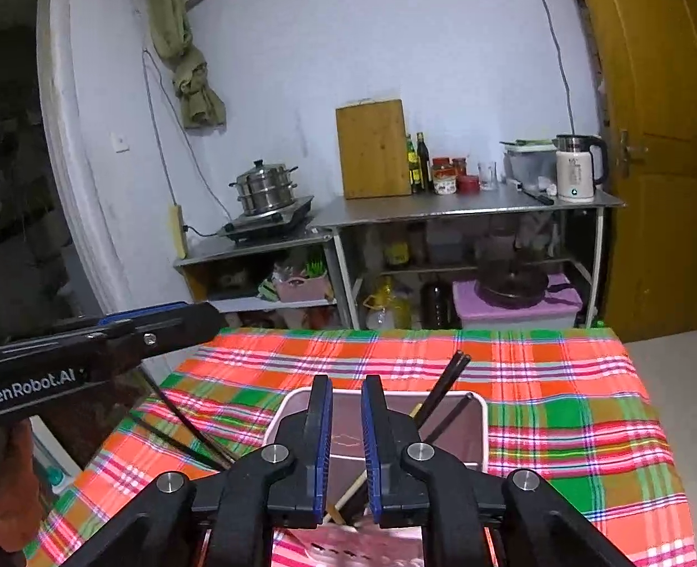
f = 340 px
Pixel x=563, y=298 and pixel x=473, y=177 differ in depth, and the closer of them is pixel x=563, y=298.
Relative to the camera, pixel x=180, y=161 sits at a depth of 1.4 m.
Of pixel x=568, y=382 and pixel x=521, y=255, the one nearer the lens is pixel x=568, y=382.
The camera depth at pixel x=237, y=229 is 1.3 m.
The distance between the lens and pixel x=373, y=62 is 1.3 m.
The distance of pixel x=373, y=62 from pixel x=180, y=161 is about 1.0 m.
